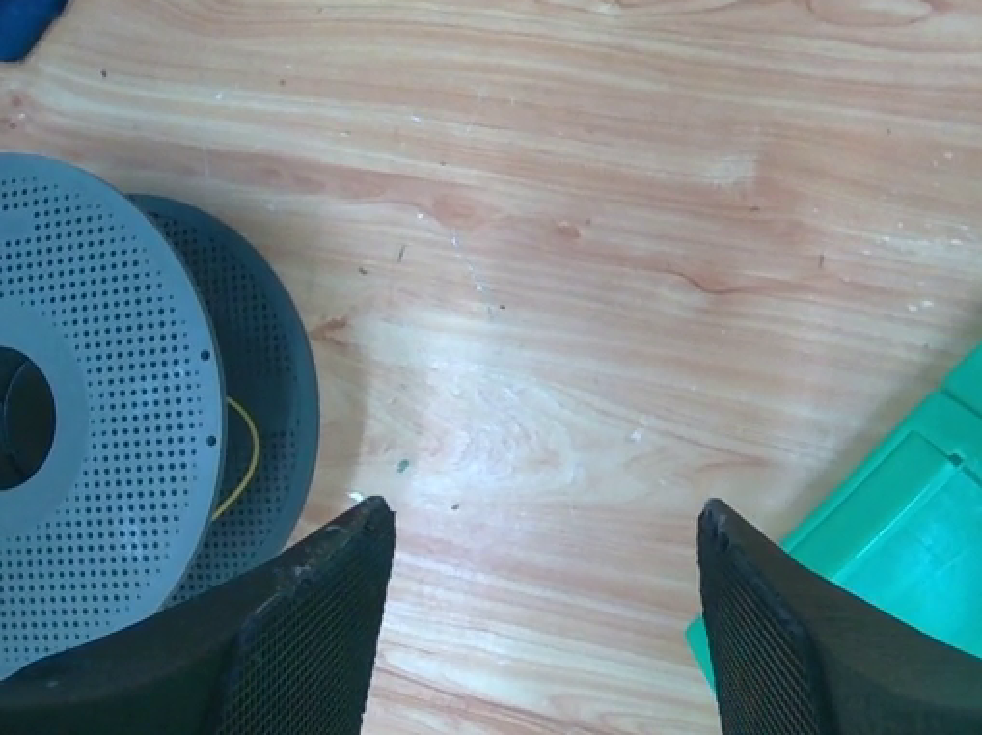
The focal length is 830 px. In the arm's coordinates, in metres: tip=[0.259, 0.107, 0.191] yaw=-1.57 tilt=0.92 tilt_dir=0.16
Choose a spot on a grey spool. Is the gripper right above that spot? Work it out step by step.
Grey spool: at (12, 425)
Going straight down, the gripper lands at: (658, 478)
Offset right in the image: about -0.260 m
Offset up in the image: about 0.021 m
Image right, in the arm's axes = (cos(yaw), sin(yaw)) = (cos(-1.57), sin(-1.57)) = (0.001, -1.000)
Image up, in the arm's axes = (-sin(yaw), cos(yaw)) = (1.000, 0.001)
Move = offset right * image right + offset up * image up = -0.260 * (0.001, -1.000) + 0.021 * (1.000, 0.001) = (0.021, 0.260) m
Target = tip + move = (0.259, 0.107) + (0.021, 0.260) = (0.280, 0.367) m
Distance to move = sqrt(0.021^2 + 0.260^2) = 0.261 m
Lined up (within 0.02 m)? 0.261 >= 0.02, so no
